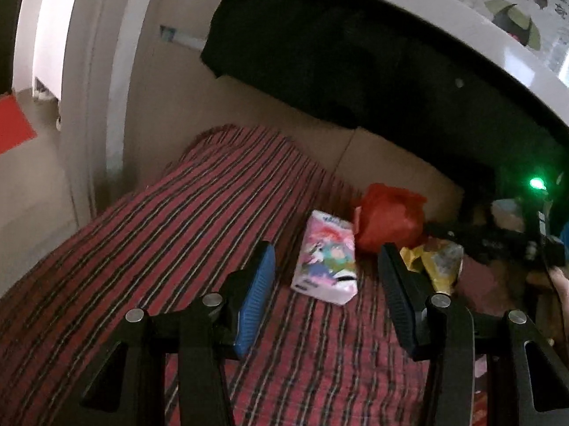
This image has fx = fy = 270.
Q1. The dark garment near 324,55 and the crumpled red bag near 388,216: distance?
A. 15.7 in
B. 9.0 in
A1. B

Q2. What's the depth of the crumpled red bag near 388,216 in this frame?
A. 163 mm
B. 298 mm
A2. B

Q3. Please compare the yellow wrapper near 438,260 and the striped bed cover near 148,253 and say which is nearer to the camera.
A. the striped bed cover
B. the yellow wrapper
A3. A

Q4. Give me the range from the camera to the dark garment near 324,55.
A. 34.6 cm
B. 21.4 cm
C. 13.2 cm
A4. A

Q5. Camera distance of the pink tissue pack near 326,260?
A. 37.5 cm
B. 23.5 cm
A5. B

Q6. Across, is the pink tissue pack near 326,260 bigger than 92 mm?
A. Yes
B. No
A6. B

